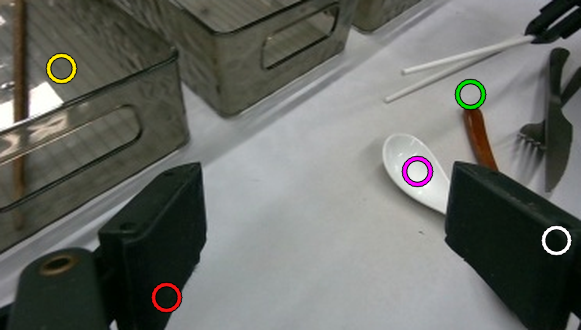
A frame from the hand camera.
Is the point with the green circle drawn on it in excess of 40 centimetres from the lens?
no
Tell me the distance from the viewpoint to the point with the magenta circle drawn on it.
about 23.9 centimetres
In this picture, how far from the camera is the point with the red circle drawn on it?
about 7.4 centimetres
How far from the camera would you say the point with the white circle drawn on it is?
about 6.4 centimetres
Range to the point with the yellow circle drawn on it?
about 27.5 centimetres
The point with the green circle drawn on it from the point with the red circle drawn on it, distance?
about 32.4 centimetres
